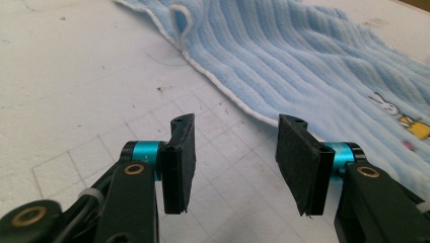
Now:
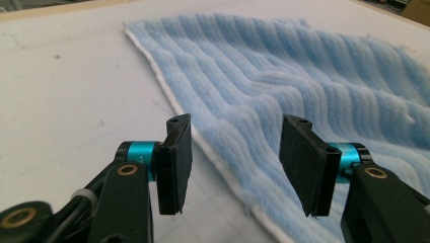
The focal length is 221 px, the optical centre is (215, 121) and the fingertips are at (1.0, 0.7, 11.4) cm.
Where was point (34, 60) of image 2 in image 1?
[44, 20]
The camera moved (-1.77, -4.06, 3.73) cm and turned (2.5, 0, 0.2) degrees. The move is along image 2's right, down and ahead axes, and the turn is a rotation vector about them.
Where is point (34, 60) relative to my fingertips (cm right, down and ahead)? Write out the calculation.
In image 1: (44, 20)
Lens distortion: small
Corrected for the turn = (44, 20) rotated by (-2.5, 0, -0.2) degrees = (47, 32)
Shift in y = 32 − 60 = -28 px
Pixels from centre = 32 − 121 = -89 px
Depth = (focal length × move down − pixels from centre × move ahead) ÷ shift = (221 × (-4.06) − (-89) × 3.73) ÷ (-28) = (-897.26 − (-331.97)) ÷ (-28) = -565.29 ÷ (-28) = 20.2 cm
Right of the camera ≈ -16.7 cm
Down from the camera ≈ -5.7 cm
From the fingertips = (right, down, depth) − fingertips = (-16.7, -5.7, 20.2) − (1.0, 0.7, 11.4) = (-17.7, -6.4, 8.8) cm
If I closed now, would that point be between the fingertips? no
